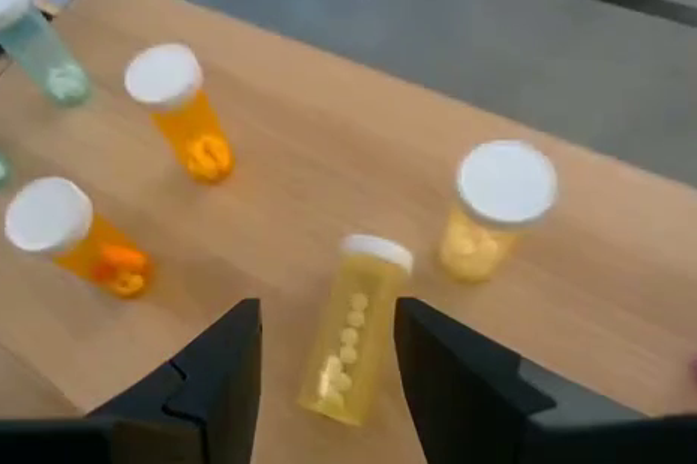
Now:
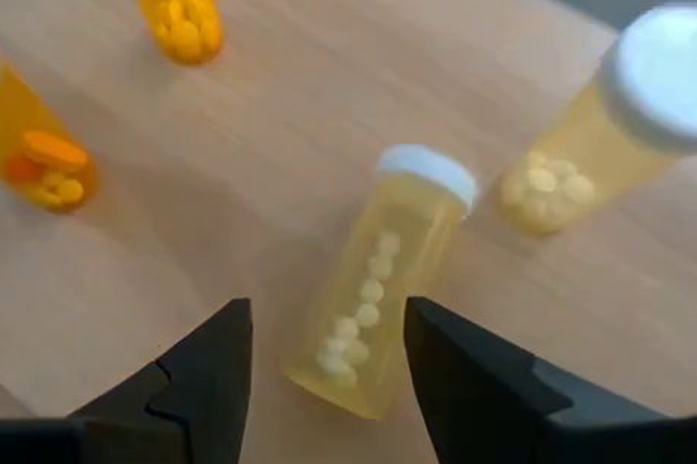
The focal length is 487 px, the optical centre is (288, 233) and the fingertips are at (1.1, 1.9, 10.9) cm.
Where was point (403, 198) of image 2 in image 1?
[362, 269]
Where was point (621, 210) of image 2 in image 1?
[524, 259]
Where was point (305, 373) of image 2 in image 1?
[305, 397]
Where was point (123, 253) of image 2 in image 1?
[174, 323]
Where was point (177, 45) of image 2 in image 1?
[202, 173]
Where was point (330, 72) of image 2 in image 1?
[311, 178]
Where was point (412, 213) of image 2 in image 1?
[372, 279]
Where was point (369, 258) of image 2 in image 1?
[346, 313]
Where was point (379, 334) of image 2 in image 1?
[357, 368]
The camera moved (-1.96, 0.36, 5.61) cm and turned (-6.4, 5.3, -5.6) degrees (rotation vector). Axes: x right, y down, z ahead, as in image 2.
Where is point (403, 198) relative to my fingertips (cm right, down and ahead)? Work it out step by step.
In image 1: (362, 269)
Lens distortion: small
Corrected for the turn = (362, 269) rotated by (6.4, -5.3, 5.6) degrees = (315, 219)
Disparity in x = 315 - 403 = -88 px
Pixels from centre = 315 - 288 = 27 px
Depth = (focal length * move right - pixels from centre * move ahead) / disparity = (487 * (-1.96) - 27 * 5.61) / (-88) = (-954.52 - 151.47) / (-88) = -1105.99 / (-88) = 12.6 cm
Right of the camera = (x - centre x) * depth / focal length = (403 - 288) * 12.6 / 487 = 3.0 cm
Down from the camera = (y - centre y) * depth / focal length = (198 - 233) * 12.6 / 487 = -0.9 cm
From the fingertips = (right, down, depth) - fingertips = (3.0, -0.9, 12.6) - (1.1, 1.9, 10.9) = (1.9, -2.8, 1.7) cm
Between the fingers? no
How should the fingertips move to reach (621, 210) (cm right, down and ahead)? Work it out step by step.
In image 1: (524, 259)
Lens distortion: small
Corrected for the turn = (524, 259) rotated by (6.4, -5.3, 5.6) degrees = (469, 224)
Disparity in x = 469 - 621 = -152 px
Pixels from centre = 469 - 288 = 181 px
Depth = (focal length * move right - pixels from centre * move ahead) / disparity = (487 * (-1.96) - 181 * 5.61) / (-152) = (-954.52 - 1015.41) / (-152) = -1969.93 / (-152) = 13.0 cm
Right of the camera = (x - centre x) * depth / focal length = (621 - 288) * 13.0 / 487 = 8.9 cm
Down from the camera = (y - centre y) * depth / focal length = (210 - 233) * 13.0 / 487 = -0.6 cm
From the fingertips = (right, down, depth) - fingertips = (8.9, -0.6, 13.0) - (1.1, 1.9, 10.9) = (7.8, -2.5, 2.1) cm
Between the fingers? no
